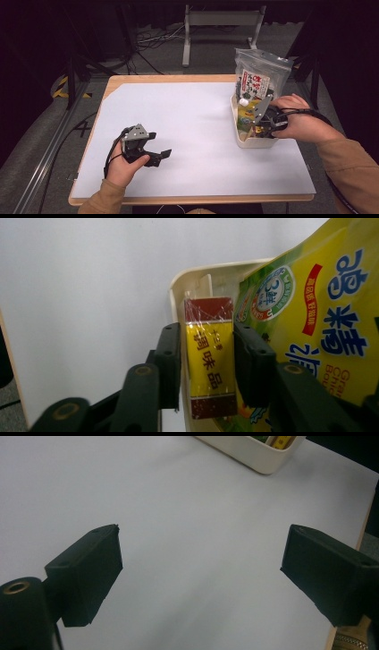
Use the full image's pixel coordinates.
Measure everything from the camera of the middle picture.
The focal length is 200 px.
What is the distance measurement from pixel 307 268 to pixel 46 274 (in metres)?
0.222

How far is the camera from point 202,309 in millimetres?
88

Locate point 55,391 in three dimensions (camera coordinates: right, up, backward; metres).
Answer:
(-0.137, -0.069, -0.199)

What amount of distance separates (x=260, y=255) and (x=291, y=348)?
0.153m

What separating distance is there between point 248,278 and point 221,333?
0.124m

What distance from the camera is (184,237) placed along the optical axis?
209 millimetres

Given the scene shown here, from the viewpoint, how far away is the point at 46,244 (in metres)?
0.186

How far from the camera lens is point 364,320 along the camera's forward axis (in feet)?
0.242

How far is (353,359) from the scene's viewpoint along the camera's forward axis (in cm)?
7.8

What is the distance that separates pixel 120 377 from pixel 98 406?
157 millimetres

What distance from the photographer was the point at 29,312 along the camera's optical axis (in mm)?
188

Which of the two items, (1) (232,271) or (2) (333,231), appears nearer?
(2) (333,231)

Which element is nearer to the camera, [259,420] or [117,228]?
[259,420]

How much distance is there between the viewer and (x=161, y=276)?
20.8 cm

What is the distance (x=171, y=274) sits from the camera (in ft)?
0.689

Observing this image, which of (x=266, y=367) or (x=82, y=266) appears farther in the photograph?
(x=82, y=266)

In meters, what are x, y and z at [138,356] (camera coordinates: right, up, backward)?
(-0.055, -0.034, -0.211)
